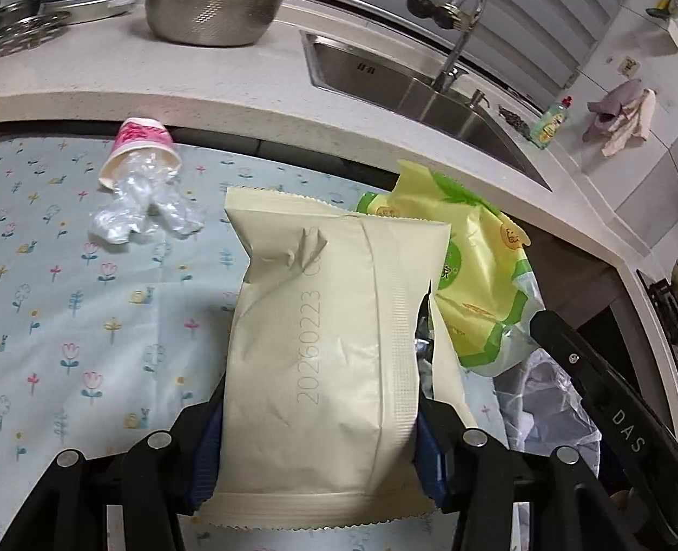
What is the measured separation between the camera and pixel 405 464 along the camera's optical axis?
0.278 ft

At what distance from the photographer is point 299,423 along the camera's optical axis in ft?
0.272

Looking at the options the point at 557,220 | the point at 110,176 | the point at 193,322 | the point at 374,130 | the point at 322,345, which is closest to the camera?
the point at 322,345

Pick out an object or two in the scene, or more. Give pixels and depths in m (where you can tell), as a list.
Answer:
- pink paper cup (141, 143): 0.256 m
- floral tablecloth (17, 347)
- cream pouch (330, 347): 0.093 m

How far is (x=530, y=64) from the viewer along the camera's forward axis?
83.5 centimetres

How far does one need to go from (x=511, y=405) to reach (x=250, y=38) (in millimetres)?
636

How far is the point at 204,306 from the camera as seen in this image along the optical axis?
0.243 metres

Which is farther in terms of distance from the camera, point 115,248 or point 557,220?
point 557,220

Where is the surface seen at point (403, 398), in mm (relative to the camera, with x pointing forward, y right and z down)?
(89, 19, 34)

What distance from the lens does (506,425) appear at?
11.32 inches

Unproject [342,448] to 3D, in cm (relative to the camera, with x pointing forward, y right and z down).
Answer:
(8.2, 0.2, 4.7)

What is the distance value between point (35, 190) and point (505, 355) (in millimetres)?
446

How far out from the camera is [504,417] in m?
0.296

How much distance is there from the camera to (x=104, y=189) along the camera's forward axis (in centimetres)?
26.9

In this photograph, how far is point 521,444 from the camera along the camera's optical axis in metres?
0.263

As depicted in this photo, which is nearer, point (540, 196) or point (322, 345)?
point (322, 345)

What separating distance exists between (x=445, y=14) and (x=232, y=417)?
68.8 cm

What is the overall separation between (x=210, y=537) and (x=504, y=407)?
0.298m
